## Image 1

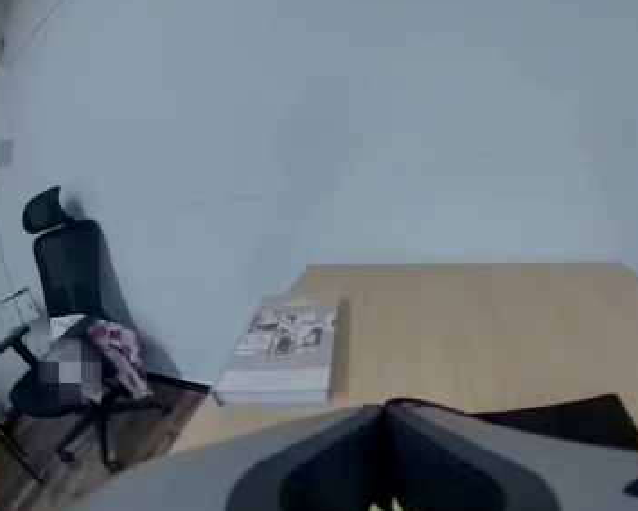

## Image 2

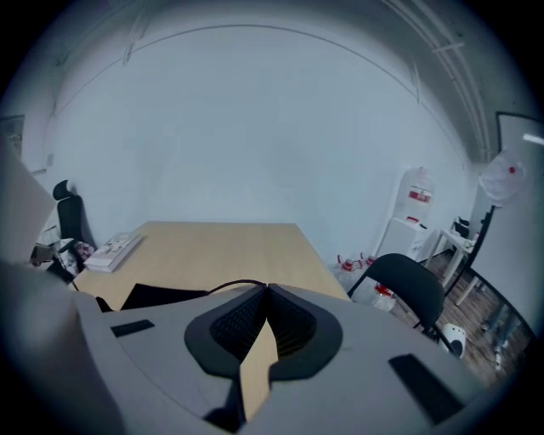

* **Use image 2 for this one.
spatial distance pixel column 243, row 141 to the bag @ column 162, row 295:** 715 mm
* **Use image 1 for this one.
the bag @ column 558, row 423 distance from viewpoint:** 208 mm
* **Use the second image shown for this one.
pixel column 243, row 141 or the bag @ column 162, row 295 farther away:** pixel column 243, row 141
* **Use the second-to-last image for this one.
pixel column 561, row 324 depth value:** 362 mm
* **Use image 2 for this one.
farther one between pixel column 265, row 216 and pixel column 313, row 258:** pixel column 265, row 216
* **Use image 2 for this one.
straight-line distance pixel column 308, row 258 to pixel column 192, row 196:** 687 mm
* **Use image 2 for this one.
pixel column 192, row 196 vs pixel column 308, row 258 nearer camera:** pixel column 308, row 258
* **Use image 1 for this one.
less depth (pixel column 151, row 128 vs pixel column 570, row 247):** pixel column 570, row 247
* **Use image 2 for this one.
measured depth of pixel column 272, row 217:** 768 mm
